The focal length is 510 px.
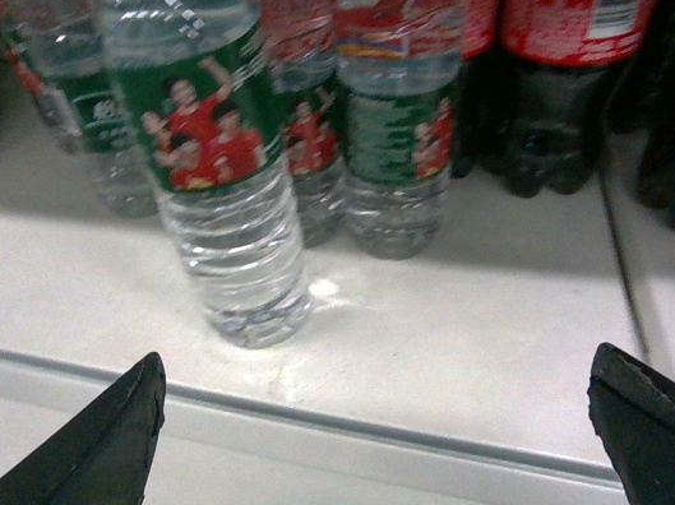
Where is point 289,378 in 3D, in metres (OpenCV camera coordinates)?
(-0.026, 0.067, 0.271)

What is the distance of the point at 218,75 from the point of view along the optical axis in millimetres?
171

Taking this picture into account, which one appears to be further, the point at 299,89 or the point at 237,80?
the point at 299,89

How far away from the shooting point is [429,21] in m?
0.229

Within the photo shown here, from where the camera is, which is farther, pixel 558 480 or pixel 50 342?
pixel 50 342

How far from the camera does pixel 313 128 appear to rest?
0.904 ft

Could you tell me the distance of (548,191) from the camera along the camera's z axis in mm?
363

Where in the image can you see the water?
[211, 151]

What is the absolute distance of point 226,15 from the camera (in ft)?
0.553

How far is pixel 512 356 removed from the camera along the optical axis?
272 mm

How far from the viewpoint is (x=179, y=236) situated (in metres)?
0.224

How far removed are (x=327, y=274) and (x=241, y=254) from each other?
0.330ft

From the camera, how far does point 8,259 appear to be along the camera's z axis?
13.97 inches

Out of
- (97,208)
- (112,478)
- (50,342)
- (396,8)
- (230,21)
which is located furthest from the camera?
(97,208)

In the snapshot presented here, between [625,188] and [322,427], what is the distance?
0.261m

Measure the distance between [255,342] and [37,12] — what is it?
8.63 inches

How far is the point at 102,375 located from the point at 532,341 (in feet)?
0.785

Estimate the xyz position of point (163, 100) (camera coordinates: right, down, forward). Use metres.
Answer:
(-0.059, -0.052, 0.170)
